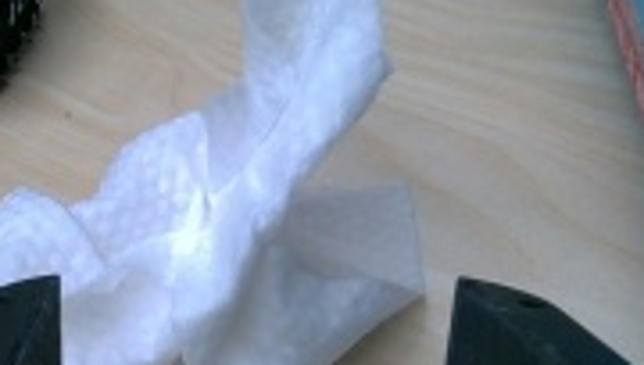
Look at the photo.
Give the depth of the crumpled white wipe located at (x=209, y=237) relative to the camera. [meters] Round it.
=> 0.13
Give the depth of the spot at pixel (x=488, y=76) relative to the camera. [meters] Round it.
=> 0.21
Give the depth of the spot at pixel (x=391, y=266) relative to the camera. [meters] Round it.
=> 0.17
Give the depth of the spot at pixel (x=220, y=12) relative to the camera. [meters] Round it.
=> 0.25
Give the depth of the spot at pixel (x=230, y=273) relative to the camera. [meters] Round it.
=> 0.13
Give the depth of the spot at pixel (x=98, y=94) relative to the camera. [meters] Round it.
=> 0.23
